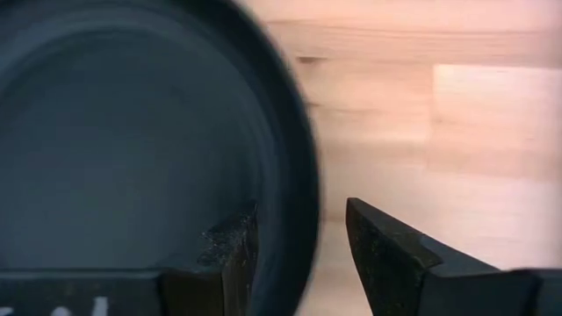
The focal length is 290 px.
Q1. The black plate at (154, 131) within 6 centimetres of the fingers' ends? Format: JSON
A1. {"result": false}

